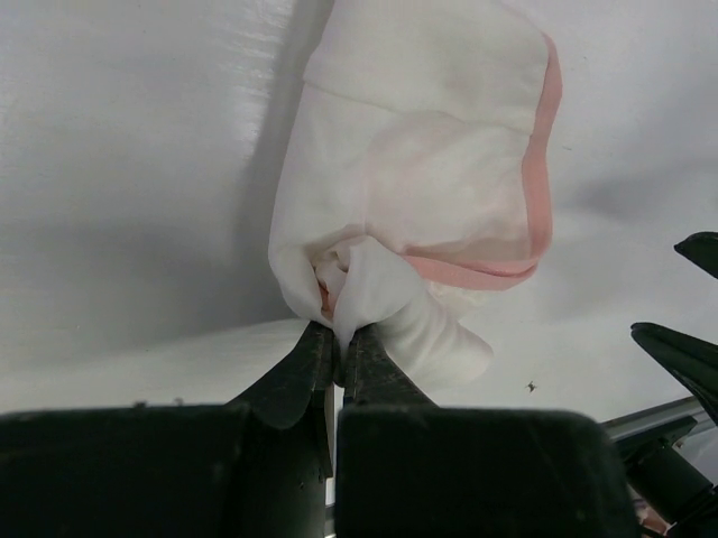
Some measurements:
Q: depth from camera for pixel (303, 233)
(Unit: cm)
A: 12.8
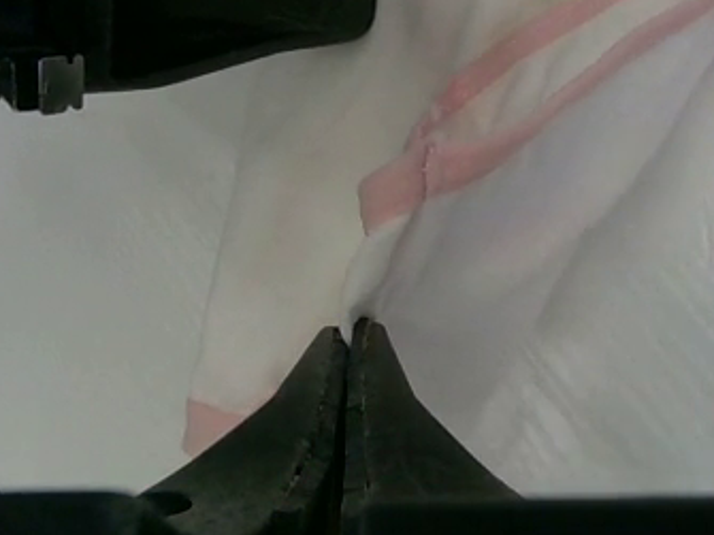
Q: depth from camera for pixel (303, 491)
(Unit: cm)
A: 7.9
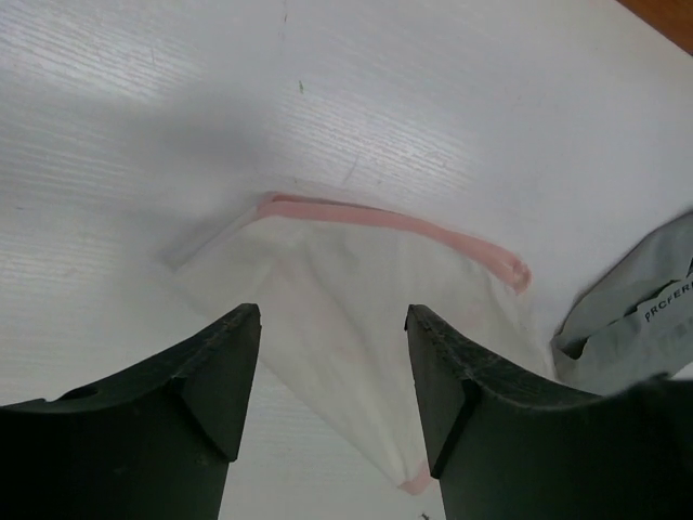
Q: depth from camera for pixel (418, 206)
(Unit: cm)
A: 24.3
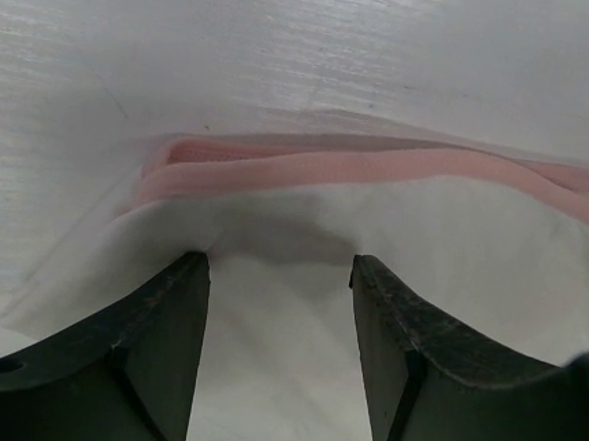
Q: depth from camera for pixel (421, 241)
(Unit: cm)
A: 17.3
